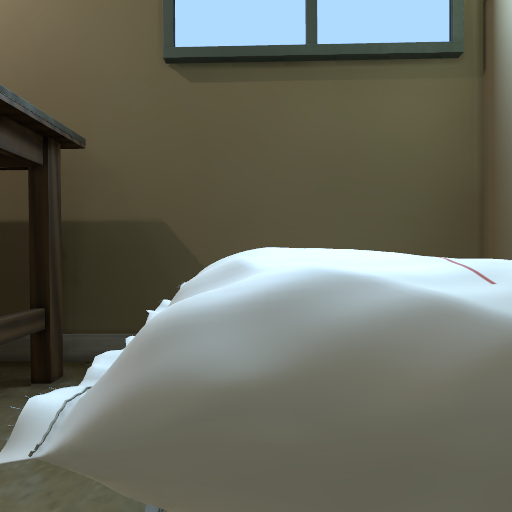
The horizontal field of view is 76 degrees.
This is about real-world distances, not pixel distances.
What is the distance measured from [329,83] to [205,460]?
51.38 inches

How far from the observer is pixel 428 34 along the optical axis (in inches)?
46.44

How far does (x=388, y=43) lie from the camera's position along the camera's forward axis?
1157 mm

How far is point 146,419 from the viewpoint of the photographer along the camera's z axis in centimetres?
17.3

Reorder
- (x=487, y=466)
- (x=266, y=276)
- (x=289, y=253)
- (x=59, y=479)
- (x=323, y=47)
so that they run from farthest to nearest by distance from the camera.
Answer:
(x=323, y=47)
(x=59, y=479)
(x=289, y=253)
(x=266, y=276)
(x=487, y=466)

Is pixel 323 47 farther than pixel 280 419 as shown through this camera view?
Yes

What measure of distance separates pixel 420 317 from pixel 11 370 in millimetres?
1371

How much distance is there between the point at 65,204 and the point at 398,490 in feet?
4.447

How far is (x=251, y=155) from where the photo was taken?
1.209 metres

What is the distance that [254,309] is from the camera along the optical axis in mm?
217

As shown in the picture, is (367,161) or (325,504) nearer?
(325,504)

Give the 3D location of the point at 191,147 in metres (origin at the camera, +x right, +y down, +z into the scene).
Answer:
(-0.241, -0.406, 1.213)

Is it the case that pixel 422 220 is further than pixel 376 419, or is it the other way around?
pixel 422 220

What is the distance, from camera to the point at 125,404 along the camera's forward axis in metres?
0.177

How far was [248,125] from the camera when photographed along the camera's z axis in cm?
120.8

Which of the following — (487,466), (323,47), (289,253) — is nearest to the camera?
(487,466)

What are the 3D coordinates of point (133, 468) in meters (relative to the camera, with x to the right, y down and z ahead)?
(-0.064, 0.112, 0.170)

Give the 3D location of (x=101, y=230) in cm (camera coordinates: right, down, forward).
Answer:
(-58.3, -9.6, 122.3)

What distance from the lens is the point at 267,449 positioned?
0.176 m

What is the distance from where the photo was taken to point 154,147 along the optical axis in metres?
1.216

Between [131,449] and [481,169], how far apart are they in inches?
55.94

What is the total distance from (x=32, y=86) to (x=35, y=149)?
45.6 cm

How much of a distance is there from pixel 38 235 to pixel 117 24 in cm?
84.6
